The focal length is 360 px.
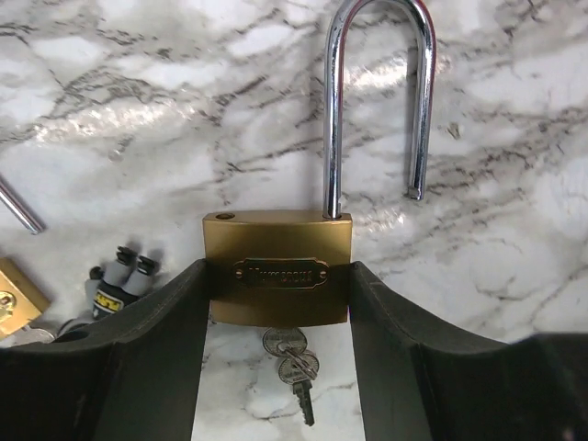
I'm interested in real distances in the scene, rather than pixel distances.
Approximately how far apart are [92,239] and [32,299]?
0.032 metres

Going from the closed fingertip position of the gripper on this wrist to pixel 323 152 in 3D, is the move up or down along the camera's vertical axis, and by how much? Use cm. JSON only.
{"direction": "up", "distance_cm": 4.8}

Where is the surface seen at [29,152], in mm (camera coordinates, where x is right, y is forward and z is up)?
(-99, 132, 27)

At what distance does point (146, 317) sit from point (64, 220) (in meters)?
0.079

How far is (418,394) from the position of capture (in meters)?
0.061

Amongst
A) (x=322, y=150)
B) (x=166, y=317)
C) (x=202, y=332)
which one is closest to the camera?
(x=166, y=317)

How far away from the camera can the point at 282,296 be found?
0.462ft

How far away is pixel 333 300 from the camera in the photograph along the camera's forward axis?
0.143 metres

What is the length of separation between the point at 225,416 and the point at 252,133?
0.135 meters

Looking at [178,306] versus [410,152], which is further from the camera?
[410,152]

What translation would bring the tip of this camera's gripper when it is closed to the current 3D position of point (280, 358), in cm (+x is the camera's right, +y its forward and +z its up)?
(-0.1, 2.0, -4.4)

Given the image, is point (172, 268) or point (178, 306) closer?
point (178, 306)

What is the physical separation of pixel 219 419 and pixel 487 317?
0.142 m

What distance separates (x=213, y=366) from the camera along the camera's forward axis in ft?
0.545

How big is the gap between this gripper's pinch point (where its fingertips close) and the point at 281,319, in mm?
20

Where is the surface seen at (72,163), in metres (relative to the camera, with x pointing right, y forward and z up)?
(-0.085, 0.135, 0.023)

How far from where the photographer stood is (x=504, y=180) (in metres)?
0.159

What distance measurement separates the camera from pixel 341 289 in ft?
0.466

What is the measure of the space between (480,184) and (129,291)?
0.505 ft

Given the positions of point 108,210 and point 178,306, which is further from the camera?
point 108,210

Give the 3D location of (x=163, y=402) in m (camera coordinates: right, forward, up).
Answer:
(-0.034, 0.090, -0.045)

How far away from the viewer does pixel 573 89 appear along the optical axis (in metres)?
0.152

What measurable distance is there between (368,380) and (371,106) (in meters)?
0.101

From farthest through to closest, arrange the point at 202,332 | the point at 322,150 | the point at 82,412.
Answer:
the point at 322,150, the point at 202,332, the point at 82,412

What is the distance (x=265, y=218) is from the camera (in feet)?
0.458

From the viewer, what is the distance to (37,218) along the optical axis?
0.456 ft

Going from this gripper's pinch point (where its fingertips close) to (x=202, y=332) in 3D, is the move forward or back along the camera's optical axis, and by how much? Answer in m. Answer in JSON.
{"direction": "back", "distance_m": 0.024}
